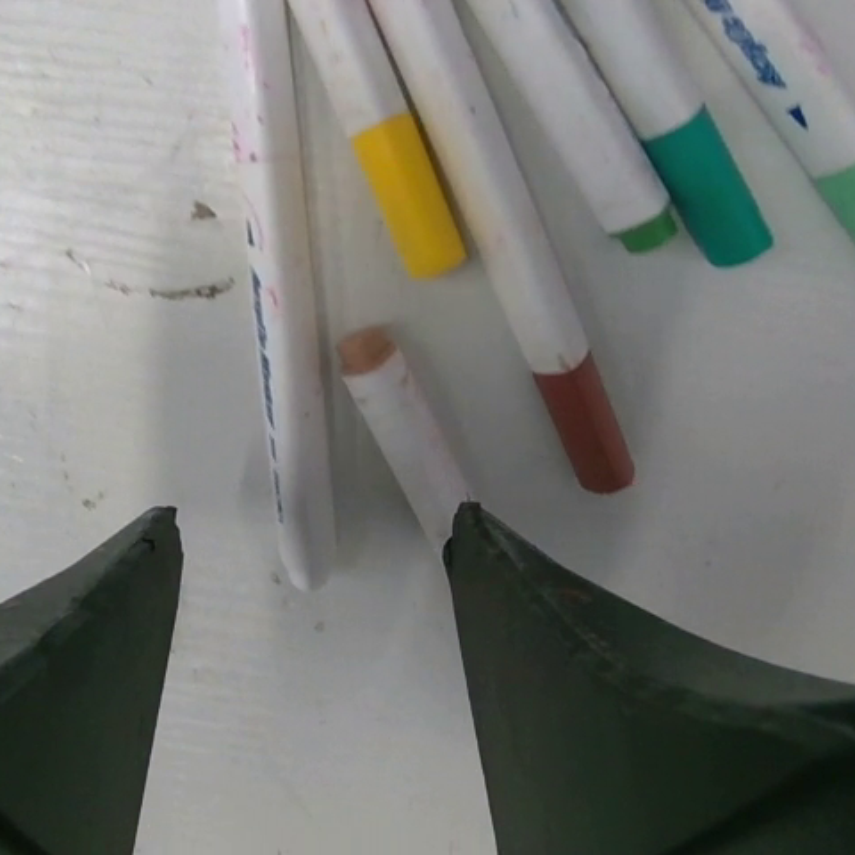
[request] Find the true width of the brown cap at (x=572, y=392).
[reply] 1.2 cm
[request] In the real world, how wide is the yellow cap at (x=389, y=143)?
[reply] 1.2 cm
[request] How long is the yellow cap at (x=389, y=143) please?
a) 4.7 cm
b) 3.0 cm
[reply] b
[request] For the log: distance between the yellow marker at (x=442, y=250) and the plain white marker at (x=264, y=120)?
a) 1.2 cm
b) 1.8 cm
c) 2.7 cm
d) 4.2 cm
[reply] d
